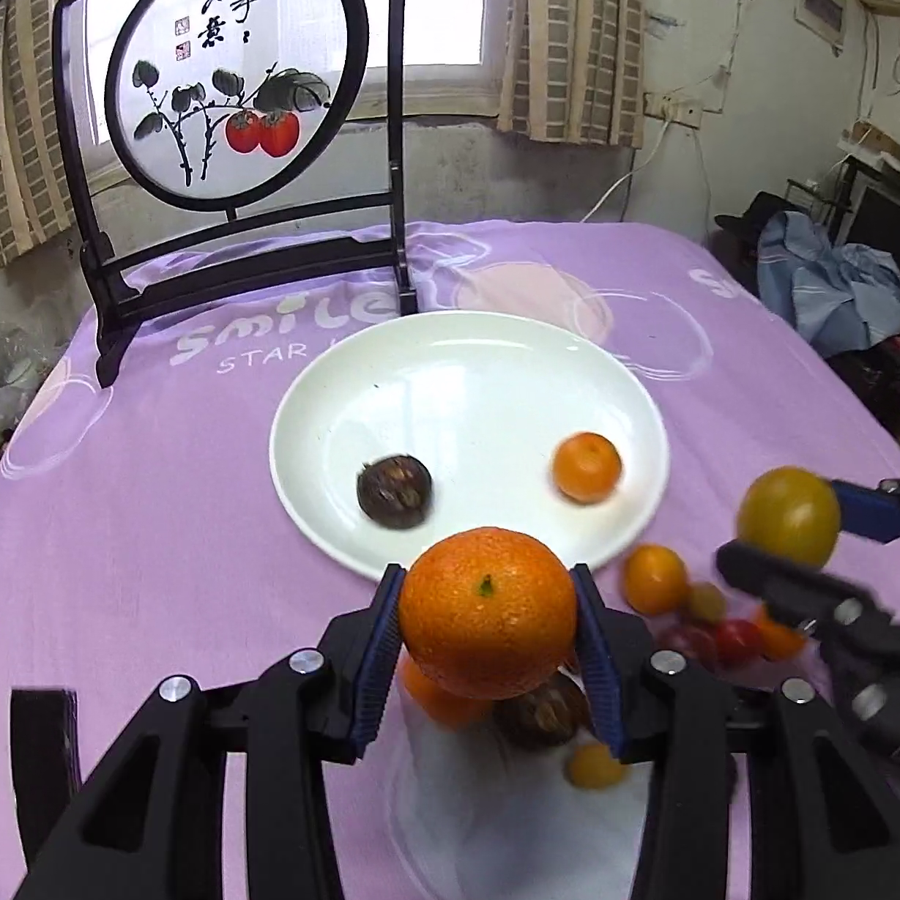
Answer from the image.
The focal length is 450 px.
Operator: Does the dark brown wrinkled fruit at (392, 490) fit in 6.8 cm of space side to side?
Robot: yes
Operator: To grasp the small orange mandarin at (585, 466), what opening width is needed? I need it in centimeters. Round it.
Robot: Around 4 cm, I'd say.
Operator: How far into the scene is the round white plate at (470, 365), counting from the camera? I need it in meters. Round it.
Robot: Approximately 0.35 m.
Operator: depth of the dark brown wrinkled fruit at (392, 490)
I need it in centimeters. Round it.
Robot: 24 cm, roughly.
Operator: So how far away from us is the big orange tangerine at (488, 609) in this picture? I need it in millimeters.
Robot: The camera is 93 mm from the big orange tangerine at (488, 609).
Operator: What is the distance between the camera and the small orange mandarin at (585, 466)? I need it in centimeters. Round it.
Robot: About 25 cm from the camera.
